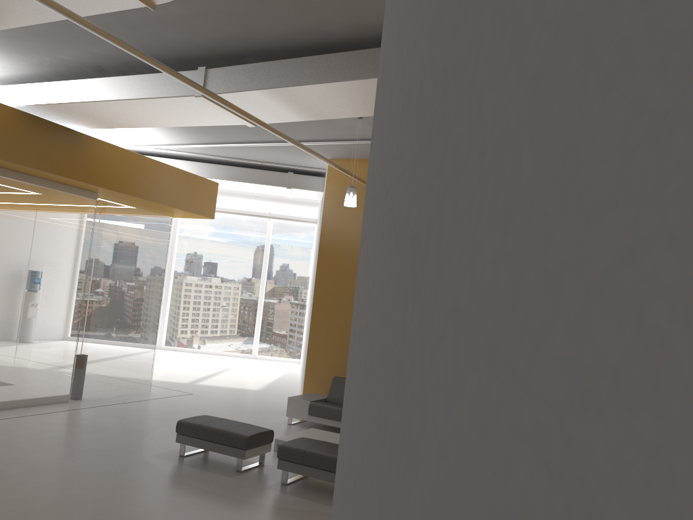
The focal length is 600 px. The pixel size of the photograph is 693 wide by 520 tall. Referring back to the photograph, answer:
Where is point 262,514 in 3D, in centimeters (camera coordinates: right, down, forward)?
(-76, 228, 539)

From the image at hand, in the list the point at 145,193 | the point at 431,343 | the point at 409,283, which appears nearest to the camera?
the point at 431,343

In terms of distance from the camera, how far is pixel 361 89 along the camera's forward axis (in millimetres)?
5874

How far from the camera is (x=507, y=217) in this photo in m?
0.69

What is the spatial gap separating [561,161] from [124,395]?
10773 mm

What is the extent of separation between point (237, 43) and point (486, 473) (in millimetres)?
6199

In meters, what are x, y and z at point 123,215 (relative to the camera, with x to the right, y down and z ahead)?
(-3.72, -0.74, 10.02)

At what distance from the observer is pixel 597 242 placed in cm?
47

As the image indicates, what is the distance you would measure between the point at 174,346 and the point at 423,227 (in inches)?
710

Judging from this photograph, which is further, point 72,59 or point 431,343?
point 72,59

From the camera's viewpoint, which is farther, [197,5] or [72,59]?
[72,59]

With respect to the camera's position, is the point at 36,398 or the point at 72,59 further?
the point at 36,398

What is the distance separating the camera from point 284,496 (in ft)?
19.5

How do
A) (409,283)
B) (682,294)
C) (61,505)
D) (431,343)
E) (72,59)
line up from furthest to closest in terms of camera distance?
1. (72,59)
2. (61,505)
3. (409,283)
4. (431,343)
5. (682,294)

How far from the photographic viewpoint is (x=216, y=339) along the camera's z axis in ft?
60.1

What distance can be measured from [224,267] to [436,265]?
703 inches

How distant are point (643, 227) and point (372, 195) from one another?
1.86 metres

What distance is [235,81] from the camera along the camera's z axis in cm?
628

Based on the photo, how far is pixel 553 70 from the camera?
0.60m

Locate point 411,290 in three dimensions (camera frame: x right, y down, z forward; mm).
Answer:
(134, 64, 1241)

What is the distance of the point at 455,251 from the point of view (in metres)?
0.91

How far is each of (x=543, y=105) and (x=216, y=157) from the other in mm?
11319

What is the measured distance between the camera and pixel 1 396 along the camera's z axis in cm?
828
